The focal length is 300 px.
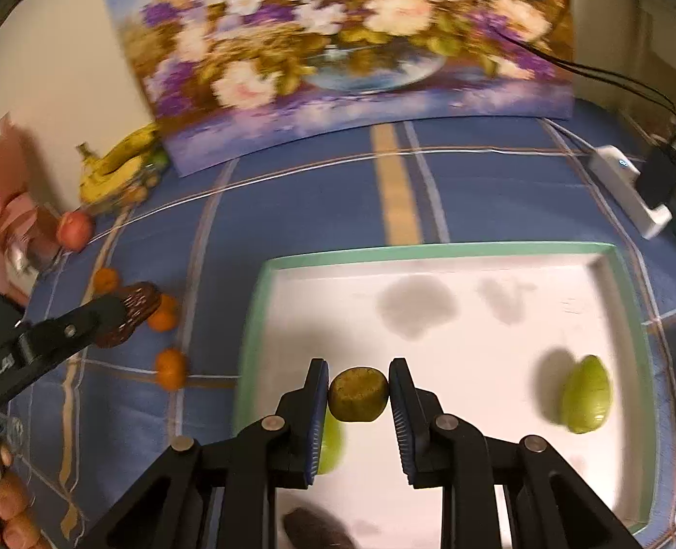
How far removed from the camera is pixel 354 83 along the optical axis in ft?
0.995

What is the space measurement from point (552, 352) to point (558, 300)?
44mm

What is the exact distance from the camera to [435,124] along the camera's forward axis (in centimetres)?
32.1

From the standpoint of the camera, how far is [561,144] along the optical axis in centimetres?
26.8

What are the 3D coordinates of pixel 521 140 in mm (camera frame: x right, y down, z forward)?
(218, -166, 281)

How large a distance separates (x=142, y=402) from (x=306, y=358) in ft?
0.598

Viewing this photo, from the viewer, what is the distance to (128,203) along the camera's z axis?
0.414 metres

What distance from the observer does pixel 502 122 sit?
1.002 feet

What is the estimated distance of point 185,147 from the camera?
36.3cm

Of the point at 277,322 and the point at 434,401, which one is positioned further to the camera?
the point at 277,322

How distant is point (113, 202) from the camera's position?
15.80 inches

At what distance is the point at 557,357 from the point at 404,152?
0.249 metres

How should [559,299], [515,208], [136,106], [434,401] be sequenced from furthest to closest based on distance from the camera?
[136,106]
[515,208]
[559,299]
[434,401]

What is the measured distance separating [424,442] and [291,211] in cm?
25.5

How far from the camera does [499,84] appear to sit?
0.278 metres

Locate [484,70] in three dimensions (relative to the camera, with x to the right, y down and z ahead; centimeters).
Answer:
(17.4, -25.5, 26.9)

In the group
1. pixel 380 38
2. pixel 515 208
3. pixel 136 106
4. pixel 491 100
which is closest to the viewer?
pixel 515 208

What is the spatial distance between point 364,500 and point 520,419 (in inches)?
4.61

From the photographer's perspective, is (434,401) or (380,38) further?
(380,38)

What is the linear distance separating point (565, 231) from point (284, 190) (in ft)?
0.937

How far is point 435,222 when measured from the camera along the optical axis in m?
0.240

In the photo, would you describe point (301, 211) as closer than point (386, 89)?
Yes

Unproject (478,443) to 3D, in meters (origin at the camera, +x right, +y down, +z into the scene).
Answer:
(0.036, 0.044, 0.062)
